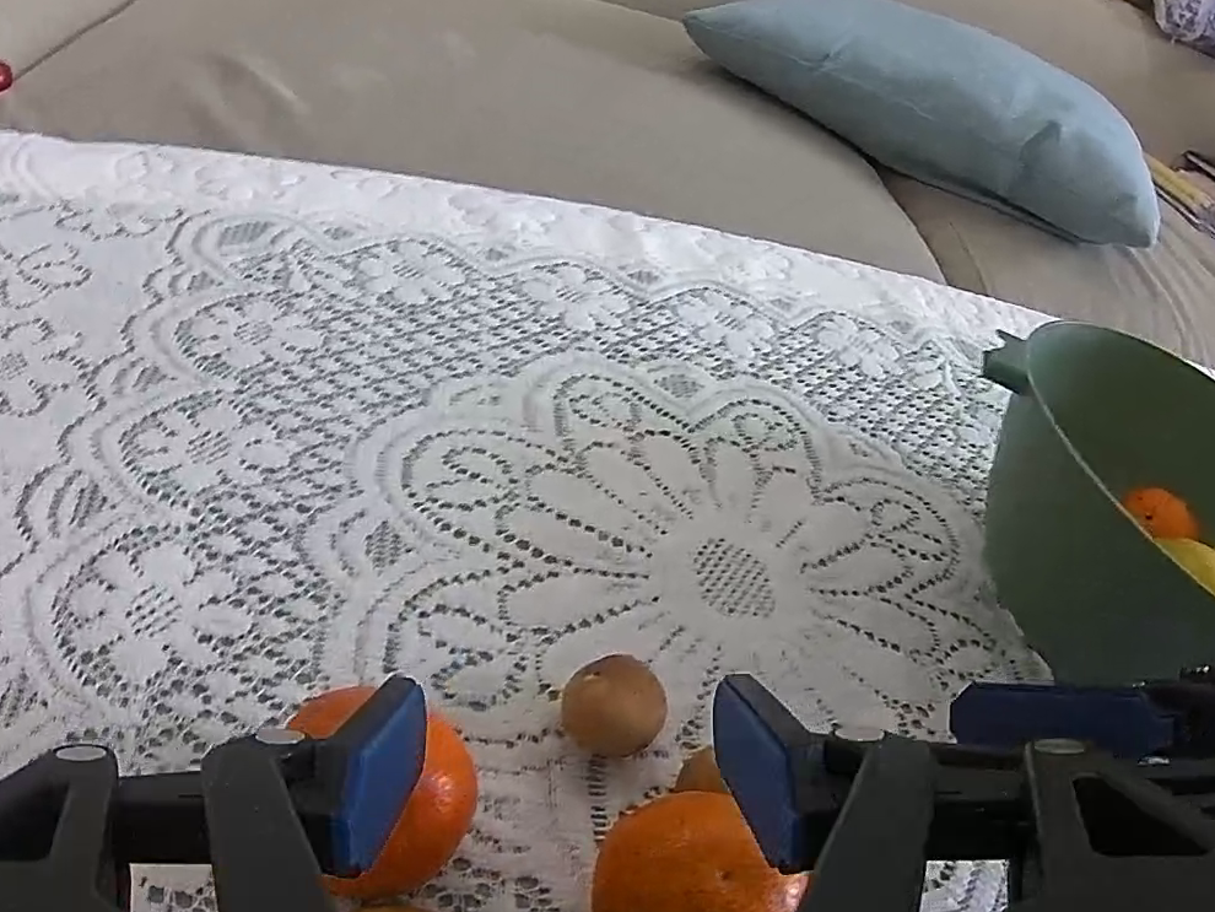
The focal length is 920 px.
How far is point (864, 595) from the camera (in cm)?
30.8
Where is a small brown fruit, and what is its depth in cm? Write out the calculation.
Position in the image: (614, 702)
Endpoints: (561, 705), (667, 705)
Span in pixels = 667 - 561 = 106 px
True span ~ 2.7 cm
Depth = focal length * true span / span in pixels = 920 * 2.7 / 106 = 23.4 cm
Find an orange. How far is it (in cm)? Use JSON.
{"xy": [437, 814], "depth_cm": 17.8}
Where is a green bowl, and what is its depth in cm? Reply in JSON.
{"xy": [1112, 415], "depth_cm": 36.2}
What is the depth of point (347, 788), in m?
0.104
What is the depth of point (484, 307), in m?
0.393
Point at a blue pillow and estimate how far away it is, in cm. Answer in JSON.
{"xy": [948, 104], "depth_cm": 67.9}
